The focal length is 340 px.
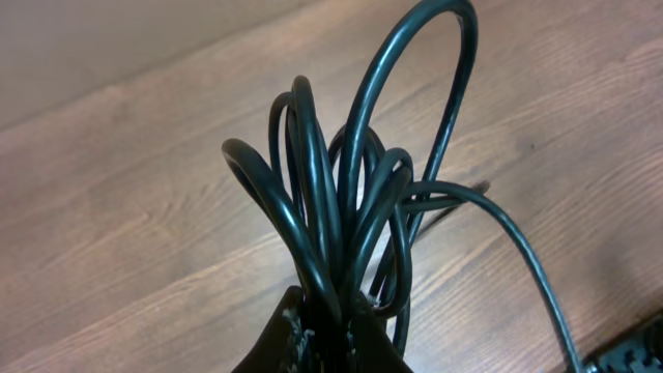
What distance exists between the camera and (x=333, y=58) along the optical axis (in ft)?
2.034

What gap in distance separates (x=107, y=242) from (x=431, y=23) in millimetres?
686

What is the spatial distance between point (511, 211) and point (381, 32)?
0.397 metres

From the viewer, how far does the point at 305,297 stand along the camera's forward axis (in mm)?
79

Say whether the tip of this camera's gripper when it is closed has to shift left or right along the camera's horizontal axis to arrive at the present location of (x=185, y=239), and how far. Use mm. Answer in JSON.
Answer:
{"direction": "left", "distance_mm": 228}

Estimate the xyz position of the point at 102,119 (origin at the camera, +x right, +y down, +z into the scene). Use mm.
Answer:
(-402, -118, 582)

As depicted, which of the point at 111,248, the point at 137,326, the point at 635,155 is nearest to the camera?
the point at 137,326

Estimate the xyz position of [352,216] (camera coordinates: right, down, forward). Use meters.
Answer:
(0.005, 0.008, 0.092)

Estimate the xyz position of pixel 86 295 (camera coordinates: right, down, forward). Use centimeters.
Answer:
(-36.9, 16.3, 49.9)

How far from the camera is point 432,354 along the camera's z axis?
0.480 m

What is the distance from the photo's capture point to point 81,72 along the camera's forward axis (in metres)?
0.555

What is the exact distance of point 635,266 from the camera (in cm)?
51.5

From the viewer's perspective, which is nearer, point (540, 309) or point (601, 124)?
point (540, 309)

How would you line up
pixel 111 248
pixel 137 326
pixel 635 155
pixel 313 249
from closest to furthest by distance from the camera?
1. pixel 313 249
2. pixel 137 326
3. pixel 111 248
4. pixel 635 155

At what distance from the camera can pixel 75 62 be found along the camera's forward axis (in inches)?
21.12

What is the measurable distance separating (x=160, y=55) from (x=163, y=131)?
5.61 inches

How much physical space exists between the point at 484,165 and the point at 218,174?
0.443m

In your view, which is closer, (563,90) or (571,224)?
(571,224)

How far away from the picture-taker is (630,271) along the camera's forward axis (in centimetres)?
51.3

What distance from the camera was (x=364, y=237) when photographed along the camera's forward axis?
0.282 feet

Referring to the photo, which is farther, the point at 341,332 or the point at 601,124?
the point at 601,124

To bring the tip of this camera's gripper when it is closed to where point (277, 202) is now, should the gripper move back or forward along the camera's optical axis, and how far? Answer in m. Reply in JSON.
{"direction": "back", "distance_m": 0.020}

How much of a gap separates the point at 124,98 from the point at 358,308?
66.3 centimetres

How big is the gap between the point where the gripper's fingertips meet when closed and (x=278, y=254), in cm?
43.7

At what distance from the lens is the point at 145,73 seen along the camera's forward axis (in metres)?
0.608

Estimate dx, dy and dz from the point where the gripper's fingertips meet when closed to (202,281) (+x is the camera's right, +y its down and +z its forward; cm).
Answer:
(-19.5, 10.9, 41.1)

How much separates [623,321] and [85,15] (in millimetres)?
905
